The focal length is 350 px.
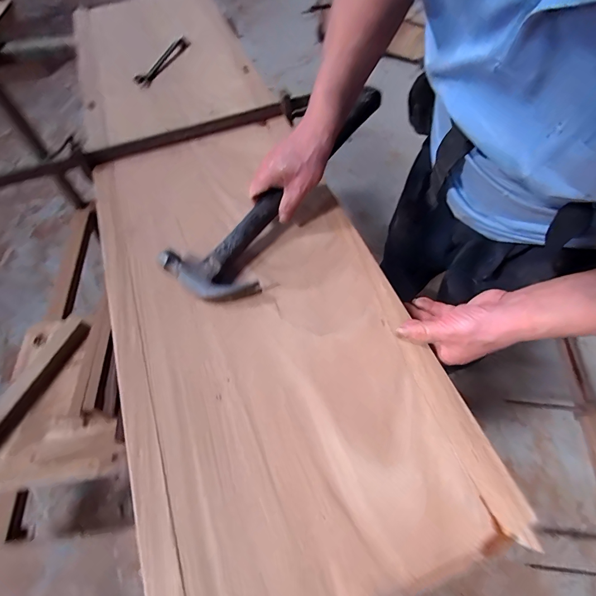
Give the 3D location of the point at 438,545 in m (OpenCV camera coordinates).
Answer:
(0.126, 0.221, 0.317)

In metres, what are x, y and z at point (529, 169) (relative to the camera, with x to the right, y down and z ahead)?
(0.188, -0.104, 0.288)

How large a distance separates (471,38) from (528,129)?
0.081 metres

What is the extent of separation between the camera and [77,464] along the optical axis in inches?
33.73

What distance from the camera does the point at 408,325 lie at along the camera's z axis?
406 mm

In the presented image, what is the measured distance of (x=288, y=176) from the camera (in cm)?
44.9

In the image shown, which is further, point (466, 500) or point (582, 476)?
point (582, 476)

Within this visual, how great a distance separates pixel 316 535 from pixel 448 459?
14.8 cm

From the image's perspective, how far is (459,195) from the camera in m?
0.450

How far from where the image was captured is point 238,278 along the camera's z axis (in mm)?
469

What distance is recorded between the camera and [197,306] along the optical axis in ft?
1.455

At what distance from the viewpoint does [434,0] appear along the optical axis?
289 mm

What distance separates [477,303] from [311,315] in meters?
0.190

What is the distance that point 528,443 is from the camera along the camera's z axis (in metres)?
1.034

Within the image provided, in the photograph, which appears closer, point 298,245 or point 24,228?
point 298,245

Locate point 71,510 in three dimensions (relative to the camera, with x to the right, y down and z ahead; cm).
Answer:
(-65.6, 61.4, 102.6)

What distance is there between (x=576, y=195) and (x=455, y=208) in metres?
0.213

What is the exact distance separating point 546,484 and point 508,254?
0.876 m

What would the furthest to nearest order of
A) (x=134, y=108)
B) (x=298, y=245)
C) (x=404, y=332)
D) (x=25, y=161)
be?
(x=25, y=161) → (x=134, y=108) → (x=298, y=245) → (x=404, y=332)

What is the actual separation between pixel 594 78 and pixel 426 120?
38.2cm

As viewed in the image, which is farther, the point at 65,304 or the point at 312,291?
the point at 65,304

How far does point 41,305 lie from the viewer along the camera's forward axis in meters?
1.352

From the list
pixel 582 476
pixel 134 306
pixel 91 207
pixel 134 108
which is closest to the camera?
pixel 134 306
